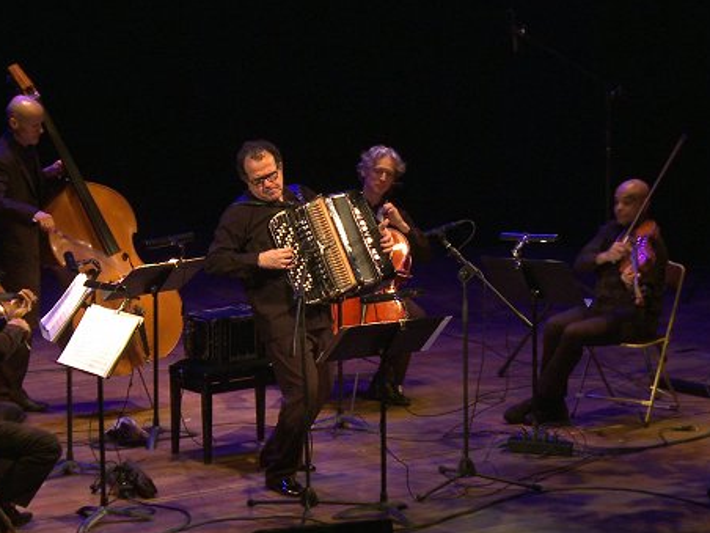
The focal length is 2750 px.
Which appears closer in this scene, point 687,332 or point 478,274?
point 478,274

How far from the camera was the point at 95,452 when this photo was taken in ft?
50.8

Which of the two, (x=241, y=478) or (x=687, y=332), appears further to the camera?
(x=687, y=332)

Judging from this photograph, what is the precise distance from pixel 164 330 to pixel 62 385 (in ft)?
6.10

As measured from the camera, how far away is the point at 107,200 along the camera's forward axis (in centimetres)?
1692

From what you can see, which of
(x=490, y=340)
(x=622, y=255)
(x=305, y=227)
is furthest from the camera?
(x=490, y=340)

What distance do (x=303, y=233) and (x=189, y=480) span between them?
172cm

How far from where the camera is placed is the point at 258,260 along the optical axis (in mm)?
13477

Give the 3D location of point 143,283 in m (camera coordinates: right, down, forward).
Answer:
(-1.12, 0.09, 14.56)

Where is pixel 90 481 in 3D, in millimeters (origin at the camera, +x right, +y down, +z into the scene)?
(-1388, 1128, 14413)

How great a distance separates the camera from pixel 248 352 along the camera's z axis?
1569 centimetres

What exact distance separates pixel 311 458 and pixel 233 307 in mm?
1343

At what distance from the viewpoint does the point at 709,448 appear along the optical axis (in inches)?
613

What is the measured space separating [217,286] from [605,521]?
12350 mm

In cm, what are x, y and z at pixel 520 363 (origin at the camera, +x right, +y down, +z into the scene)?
(119, 70, 1981)

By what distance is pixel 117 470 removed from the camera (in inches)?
545

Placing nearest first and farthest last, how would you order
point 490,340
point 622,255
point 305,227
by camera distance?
point 305,227 < point 622,255 < point 490,340

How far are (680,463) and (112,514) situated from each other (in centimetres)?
346

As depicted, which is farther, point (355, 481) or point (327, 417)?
point (327, 417)

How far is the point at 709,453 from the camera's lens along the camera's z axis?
15.4 meters

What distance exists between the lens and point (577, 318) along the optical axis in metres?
16.9

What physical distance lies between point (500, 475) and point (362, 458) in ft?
3.22

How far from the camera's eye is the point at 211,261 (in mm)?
13839
